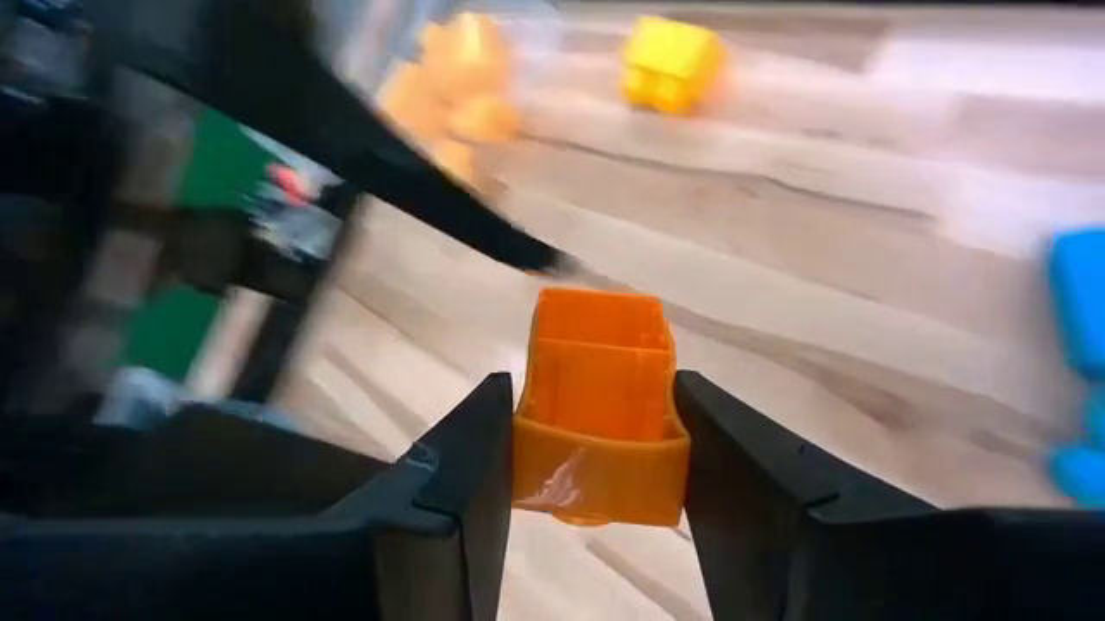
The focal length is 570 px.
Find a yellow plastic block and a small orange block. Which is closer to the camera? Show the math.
Yellow plastic block: pixel (674, 54), depth: about 40.1 cm
Small orange block: pixel (599, 433), depth: about 9.7 cm
Depths: 9.7 < 40.1
Closer: small orange block
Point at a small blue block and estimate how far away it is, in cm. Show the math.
Pixel: (1076, 261)
Edge pixels: (1076, 232), (1076, 370)
Span in pixels = 370 - 232 = 138 px
Actual span: about 6.2 cm
Depth = focal length * actual span / span in pixels = 570 * 6.2 / 138 = 25.6 cm
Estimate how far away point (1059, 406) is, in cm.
26.3
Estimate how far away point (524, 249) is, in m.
0.12
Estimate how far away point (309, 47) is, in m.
0.09
